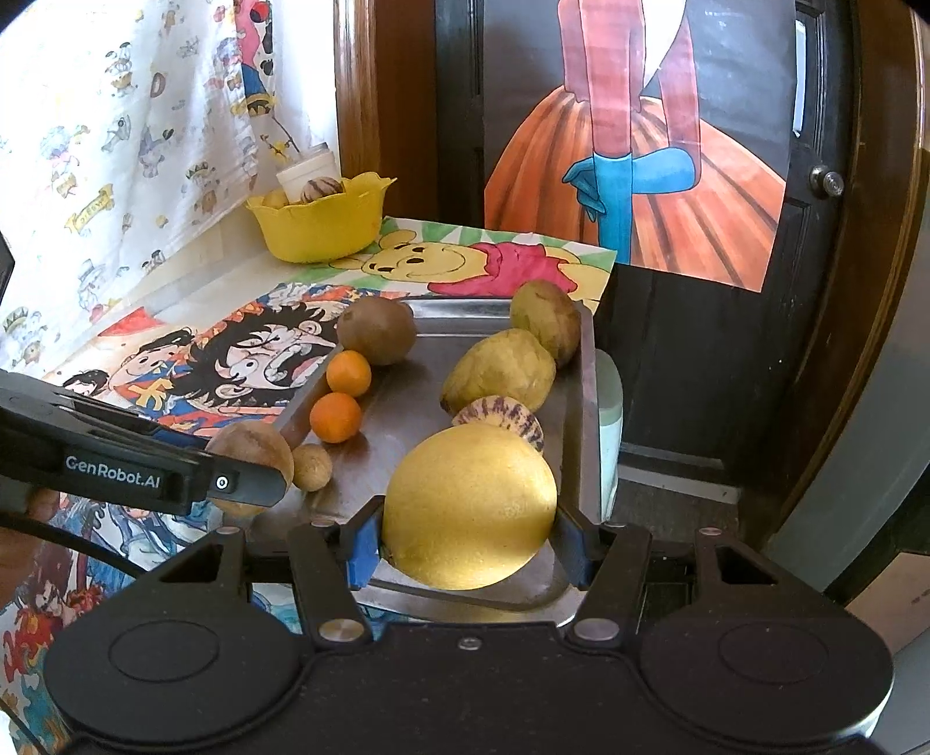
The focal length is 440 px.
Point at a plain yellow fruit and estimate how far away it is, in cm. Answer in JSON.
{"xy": [469, 502], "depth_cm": 11.5}
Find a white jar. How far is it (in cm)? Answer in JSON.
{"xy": [318, 164], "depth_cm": 47.5}
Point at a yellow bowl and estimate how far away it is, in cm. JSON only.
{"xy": [327, 229], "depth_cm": 49.6}
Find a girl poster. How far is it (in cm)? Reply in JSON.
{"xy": [637, 124], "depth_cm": 62.6}
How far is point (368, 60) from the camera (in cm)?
51.2
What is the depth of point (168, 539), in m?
0.200
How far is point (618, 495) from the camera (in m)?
1.015
